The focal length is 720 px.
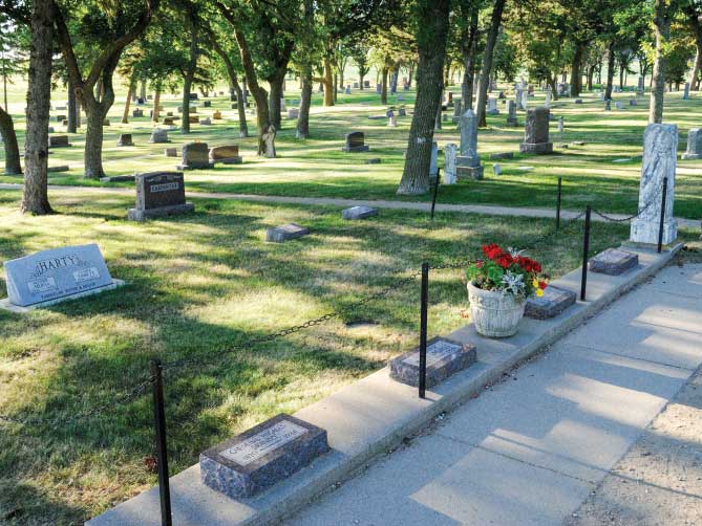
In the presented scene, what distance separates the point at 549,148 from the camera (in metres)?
27.4

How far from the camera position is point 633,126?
38565mm

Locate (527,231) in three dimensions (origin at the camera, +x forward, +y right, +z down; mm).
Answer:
(13691, 3346, -607)

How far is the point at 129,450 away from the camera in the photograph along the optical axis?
18.9 feet

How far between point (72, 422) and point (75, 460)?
0.71 meters

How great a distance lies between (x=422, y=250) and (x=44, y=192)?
394 inches

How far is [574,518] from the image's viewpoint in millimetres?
4765

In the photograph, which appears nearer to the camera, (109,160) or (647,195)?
(647,195)

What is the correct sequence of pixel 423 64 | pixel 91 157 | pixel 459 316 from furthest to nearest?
pixel 91 157, pixel 423 64, pixel 459 316

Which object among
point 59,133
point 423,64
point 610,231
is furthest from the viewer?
point 59,133

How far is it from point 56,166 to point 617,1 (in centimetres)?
2440

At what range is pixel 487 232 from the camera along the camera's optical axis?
45.1 ft

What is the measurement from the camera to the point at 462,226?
14271 millimetres

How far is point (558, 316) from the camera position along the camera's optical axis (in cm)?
859

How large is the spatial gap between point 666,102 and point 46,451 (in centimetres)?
5795

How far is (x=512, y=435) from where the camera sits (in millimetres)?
5927

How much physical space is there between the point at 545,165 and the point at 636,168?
289 cm

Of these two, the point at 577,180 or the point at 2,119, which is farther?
the point at 2,119

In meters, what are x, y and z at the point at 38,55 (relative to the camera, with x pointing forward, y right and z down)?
(16.23, -7.09, -4.73)

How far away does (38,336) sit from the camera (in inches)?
337

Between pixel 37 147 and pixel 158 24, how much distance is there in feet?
38.9

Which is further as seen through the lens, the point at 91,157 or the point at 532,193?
the point at 91,157

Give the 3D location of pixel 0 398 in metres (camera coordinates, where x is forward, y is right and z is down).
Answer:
(6.79, -3.33, 1.29)
